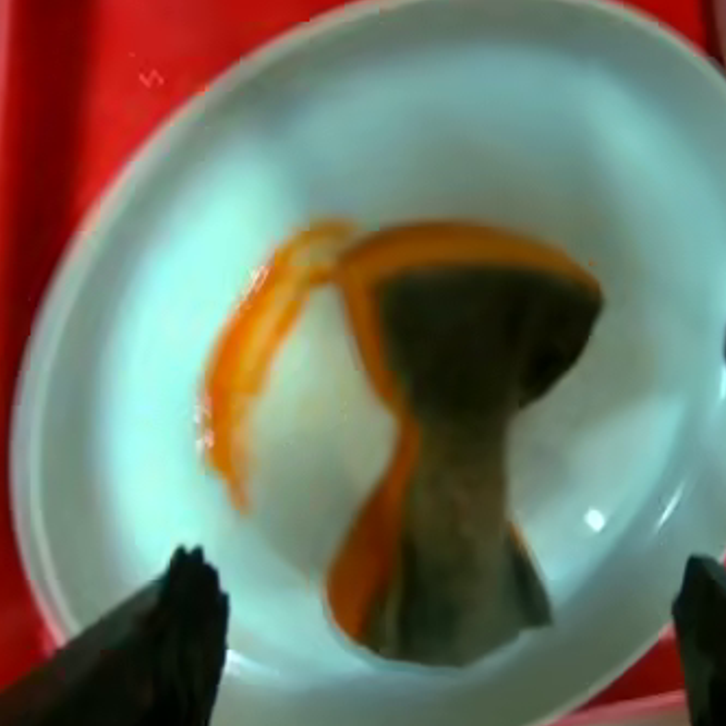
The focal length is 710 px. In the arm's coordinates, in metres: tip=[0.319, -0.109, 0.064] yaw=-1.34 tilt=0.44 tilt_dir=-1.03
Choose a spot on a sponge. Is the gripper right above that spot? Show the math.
Sponge: pixel (461, 454)
Spot straight below the gripper: (311, 397)
Error right in the picture ≈ 0.028 m
Error up in the picture ≈ -0.009 m
Picture right, in the arm's axes = (cos(yaw), sin(yaw)) = (cos(-1.34), sin(-1.34)) = (0.229, -0.973)
Picture up, in the arm's axes = (-sin(yaw), cos(yaw)) = (0.973, 0.229)
Move = error right · picture right + error up · picture up = 0.028 · (0.229, -0.973) + (-0.009) · (0.973, 0.229) = (-0.002, -0.029) m
Target = tip + move = (0.319, -0.109) + (-0.002, -0.029) = (0.317, -0.138) m
Distance to move = √((-0.002)² + (-0.029)²) = 0.029 m
Lined up (within 0.02 m)? 0.029 ≥ 0.02, so no
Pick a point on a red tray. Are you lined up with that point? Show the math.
Red tray: pixel (38, 83)
Spot straight below the gripper: (311, 397)
Error right in the picture ≈ -0.044 m
Error up in the picture ≈ 0.066 m
Picture right, in the arm's axes = (cos(yaw), sin(yaw)) = (cos(-1.34), sin(-1.34)) = (0.229, -0.973)
Picture up, in the arm's axes = (-sin(yaw), cos(yaw)) = (0.973, 0.229)
Move = error right · picture right + error up · picture up = -0.044 · (0.229, -0.973) + 0.066 · (0.973, 0.229) = (0.054, 0.058) m
Target = tip + move = (0.319, -0.109) + (0.054, 0.058) = (0.373, -0.051) m
Distance to move = √(0.054² + 0.058²) = 0.079 m
Lined up (within 0.02 m)? 0.079 ≥ 0.02, so no
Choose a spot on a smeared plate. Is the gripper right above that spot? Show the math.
Smeared plate: pixel (668, 195)
Spot straight below the gripper: (311, 397)
Error right in the picture ≈ 0.089 m
Error up in the picture ≈ 0.043 m
Picture right, in the arm's axes = (cos(yaw), sin(yaw)) = (cos(-1.34), sin(-1.34)) = (0.229, -0.973)
Picture up, in the arm's axes = (-sin(yaw), cos(yaw)) = (0.973, 0.229)
Move = error right · picture right + error up · picture up = 0.089 · (0.229, -0.973) + 0.043 · (0.973, 0.229) = (0.062, -0.077) m
Target = tip + move = (0.319, -0.109) + (0.062, -0.077) = (0.381, -0.186) m
Distance to move = √(0.062² + (-0.077)²) = 0.099 m
Lined up (within 0.02 m)? 0.099 ≥ 0.02, so no
